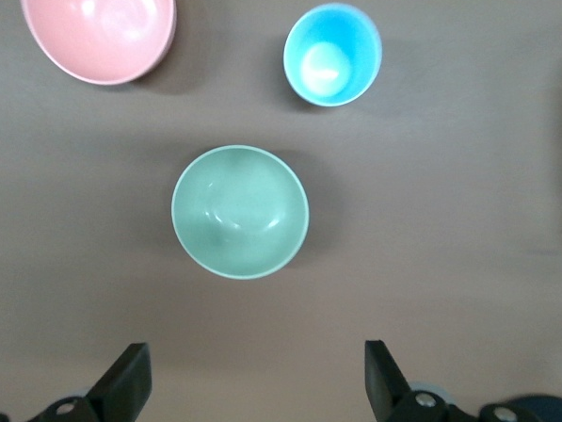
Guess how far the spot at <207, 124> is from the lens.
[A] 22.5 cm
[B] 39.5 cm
B
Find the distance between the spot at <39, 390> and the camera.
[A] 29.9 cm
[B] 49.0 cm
B
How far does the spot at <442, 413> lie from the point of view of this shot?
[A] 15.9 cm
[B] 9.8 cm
B
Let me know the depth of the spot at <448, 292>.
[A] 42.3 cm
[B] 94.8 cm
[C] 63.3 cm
A
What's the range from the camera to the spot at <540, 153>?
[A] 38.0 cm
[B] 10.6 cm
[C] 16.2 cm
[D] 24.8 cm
A
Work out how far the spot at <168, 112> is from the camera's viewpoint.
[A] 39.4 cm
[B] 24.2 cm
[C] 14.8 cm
A
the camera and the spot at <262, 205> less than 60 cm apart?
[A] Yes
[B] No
A
